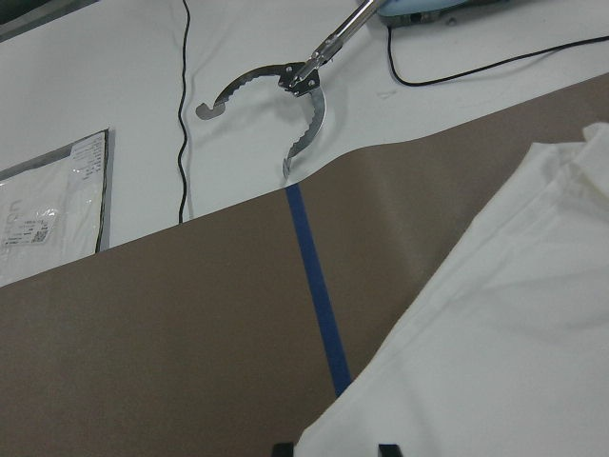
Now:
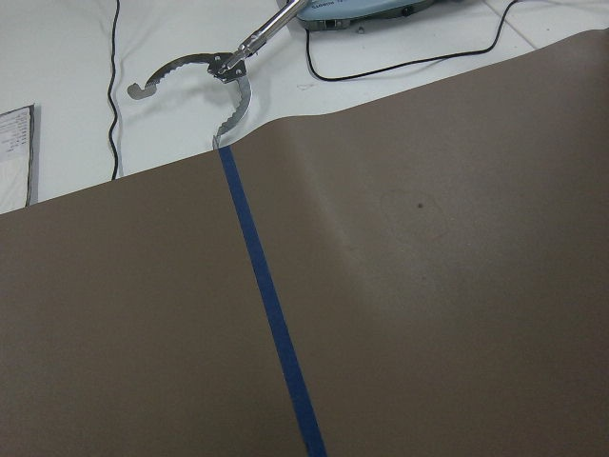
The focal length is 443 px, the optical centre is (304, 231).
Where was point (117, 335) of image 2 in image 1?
[171, 421]
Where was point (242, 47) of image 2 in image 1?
[315, 54]
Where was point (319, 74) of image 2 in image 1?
[402, 79]
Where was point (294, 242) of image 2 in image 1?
[375, 312]
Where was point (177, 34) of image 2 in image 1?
[247, 43]
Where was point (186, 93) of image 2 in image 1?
[257, 109]
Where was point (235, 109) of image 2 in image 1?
[308, 127]
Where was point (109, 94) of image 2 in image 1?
[180, 113]
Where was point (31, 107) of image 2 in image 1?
[106, 131]
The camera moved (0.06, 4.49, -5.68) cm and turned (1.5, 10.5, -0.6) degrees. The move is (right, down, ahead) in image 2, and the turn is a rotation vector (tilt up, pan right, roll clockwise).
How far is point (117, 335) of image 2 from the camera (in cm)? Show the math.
In image 1: (171, 421)
Lens distortion: small
Without the rotation = (171, 421) rotated by (-1.5, -10.5, 0.6) degrees = (72, 448)
Parallax in y = 448 - 335 = 113 px
Pixels from centre = 448 - 231 = 217 px
Depth = (focal length * move down - pixels from centre * move ahead) / parallax = (443 * 4.49 - 217 * (-5.68)) / 113 = (1989.07 - (-1232.56)) / 113 = 3221.63 / 113 = 28.5 cm
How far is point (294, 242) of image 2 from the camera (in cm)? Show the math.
In image 1: (375, 312)
Lens distortion: small
Without the rotation = (375, 312) rotated by (-1.5, -10.5, 0.6) degrees = (292, 323)
Parallax in y = 323 - 242 = 81 px
Pixels from centre = 323 - 231 = 92 px
Depth = (focal length * move down - pixels from centre * move ahead) / parallax = (443 * 4.49 - 92 * (-5.68)) / 81 = (1989.07 - (-522.56)) / 81 = 2511.63 / 81 = 31.0 cm
